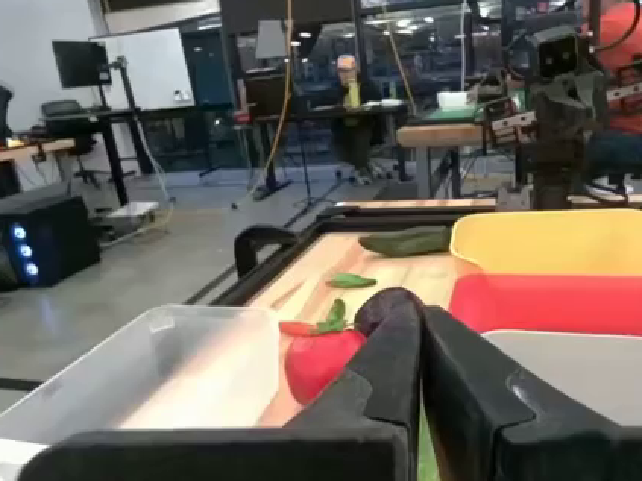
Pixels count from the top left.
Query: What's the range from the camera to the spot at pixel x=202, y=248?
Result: 3.87 m
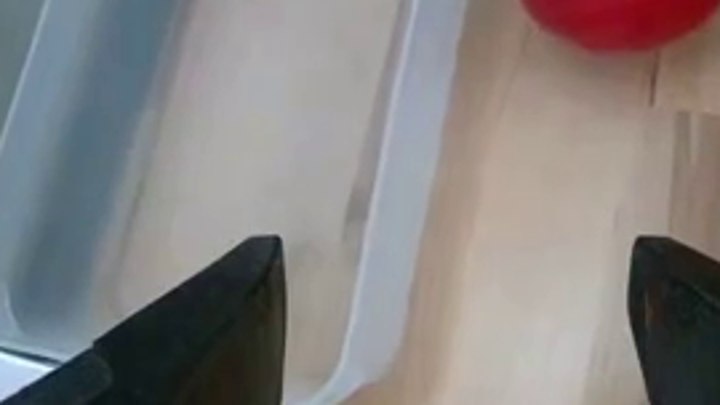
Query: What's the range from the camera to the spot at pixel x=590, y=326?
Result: 0.26 m
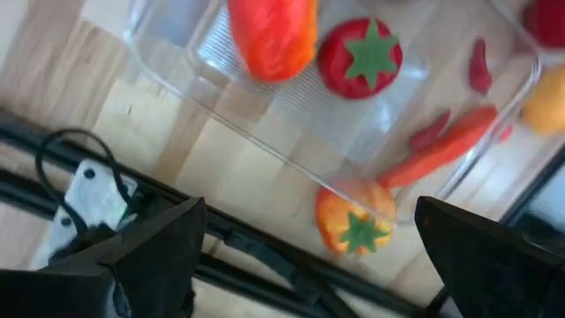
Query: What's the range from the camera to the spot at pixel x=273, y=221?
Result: 0.32 m
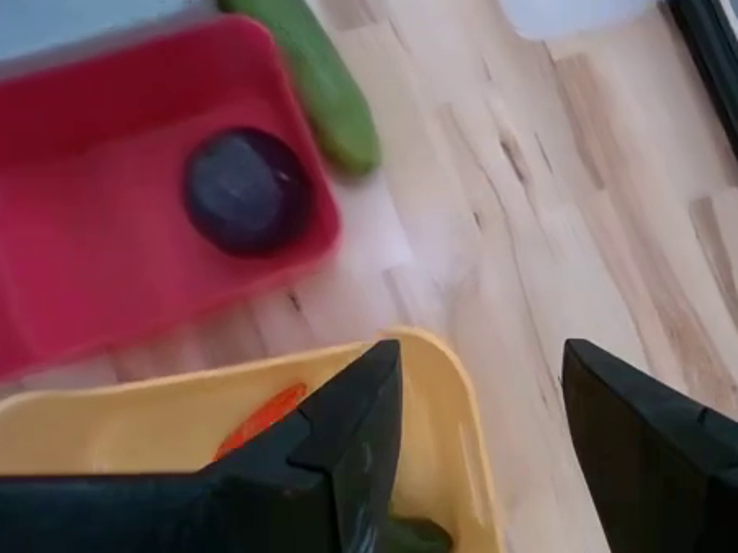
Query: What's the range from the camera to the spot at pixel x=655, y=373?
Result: 0.31 m
